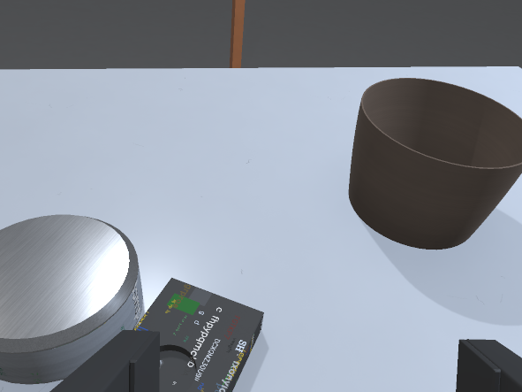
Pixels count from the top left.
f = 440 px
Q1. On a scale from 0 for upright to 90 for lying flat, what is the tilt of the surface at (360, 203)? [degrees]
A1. approx. 9°

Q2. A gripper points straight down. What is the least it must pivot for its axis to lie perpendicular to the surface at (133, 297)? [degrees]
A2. approx. 90°

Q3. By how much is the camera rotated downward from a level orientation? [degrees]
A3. approx. 39°

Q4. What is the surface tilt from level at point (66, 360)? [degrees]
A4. approx. 90°

